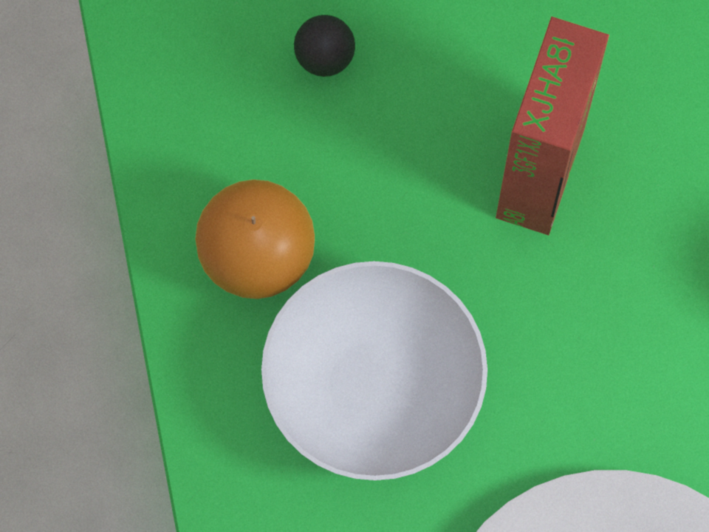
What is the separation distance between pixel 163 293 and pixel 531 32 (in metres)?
0.32

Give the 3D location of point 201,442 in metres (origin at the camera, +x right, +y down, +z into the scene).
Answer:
(-0.103, 0.119, 1.841)

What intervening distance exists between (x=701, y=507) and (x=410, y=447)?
7.73 inches

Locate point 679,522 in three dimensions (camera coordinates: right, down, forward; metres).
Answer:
(0.215, 0.170, 1.813)

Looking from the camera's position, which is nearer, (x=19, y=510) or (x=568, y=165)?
(x=568, y=165)

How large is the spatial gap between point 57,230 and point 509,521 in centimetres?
95.5

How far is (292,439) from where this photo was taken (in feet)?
5.89

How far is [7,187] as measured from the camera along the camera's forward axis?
105.03 inches

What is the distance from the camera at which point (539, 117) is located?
171.9cm

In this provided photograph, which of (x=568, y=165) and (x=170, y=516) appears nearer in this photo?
(x=568, y=165)

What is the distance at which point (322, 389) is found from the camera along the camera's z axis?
6.061 feet

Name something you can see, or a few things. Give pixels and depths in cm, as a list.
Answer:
- ball (324, 45): 187.9 cm
- box (550, 125): 171.8 cm

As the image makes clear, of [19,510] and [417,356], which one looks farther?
[19,510]

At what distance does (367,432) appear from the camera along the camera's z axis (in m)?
1.84

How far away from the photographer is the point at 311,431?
182.8cm

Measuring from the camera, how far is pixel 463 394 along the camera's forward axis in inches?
72.00

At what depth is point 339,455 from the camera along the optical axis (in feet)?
5.97

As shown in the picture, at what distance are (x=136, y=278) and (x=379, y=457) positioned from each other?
8.27 inches
